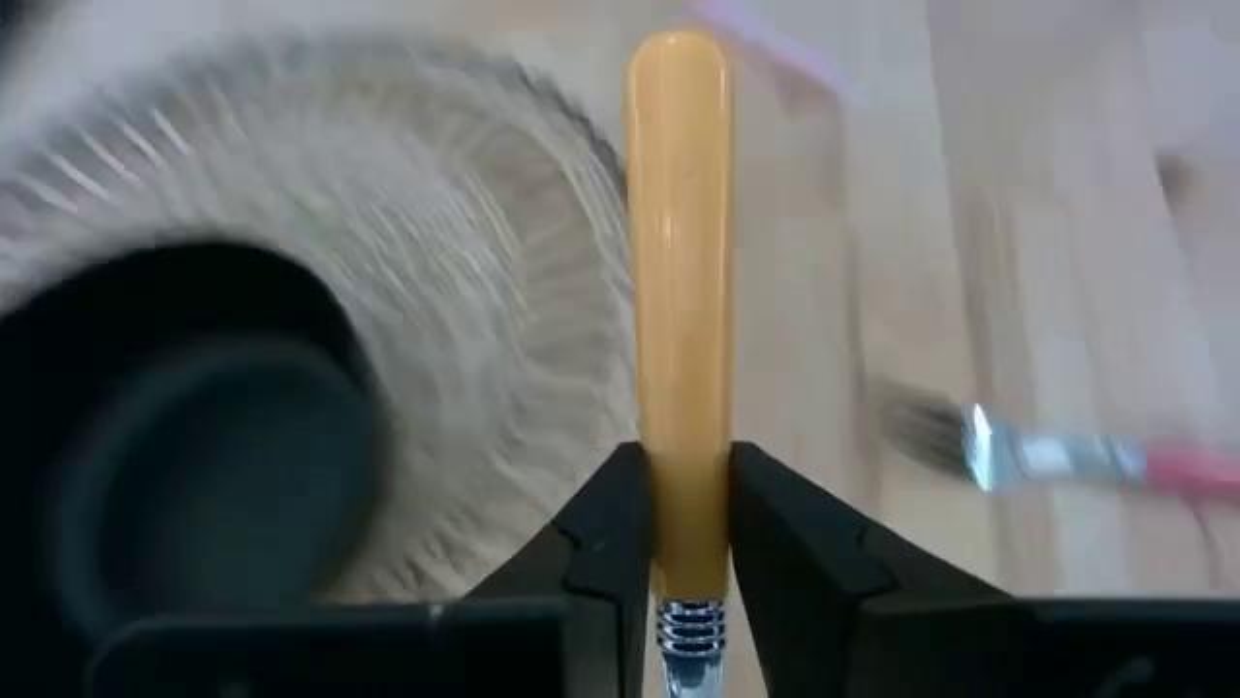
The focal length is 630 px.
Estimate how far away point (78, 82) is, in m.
0.350
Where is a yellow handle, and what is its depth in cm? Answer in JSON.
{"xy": [679, 103], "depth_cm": 9.0}
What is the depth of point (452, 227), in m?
0.286
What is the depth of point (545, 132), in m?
0.307
